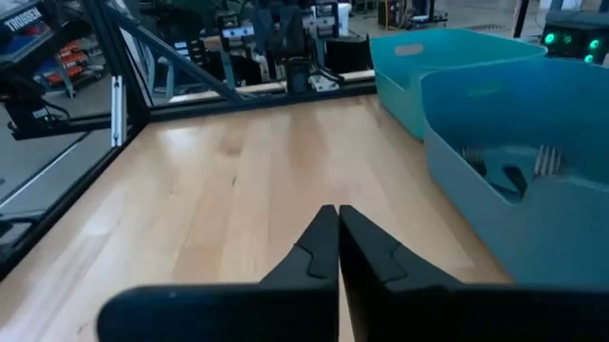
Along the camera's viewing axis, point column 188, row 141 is 0.57 metres out.
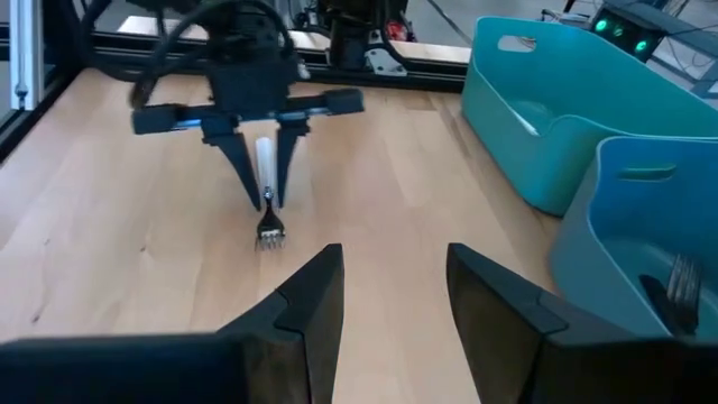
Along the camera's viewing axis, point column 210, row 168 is 0.36 metres out.
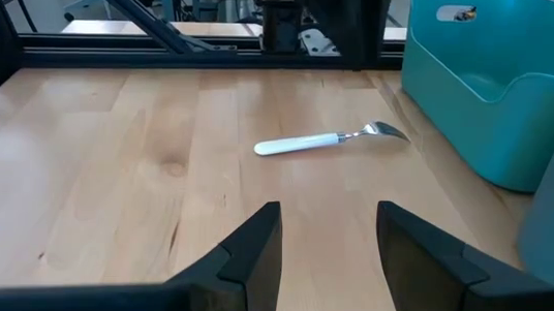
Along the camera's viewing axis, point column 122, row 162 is 0.31 metres out.
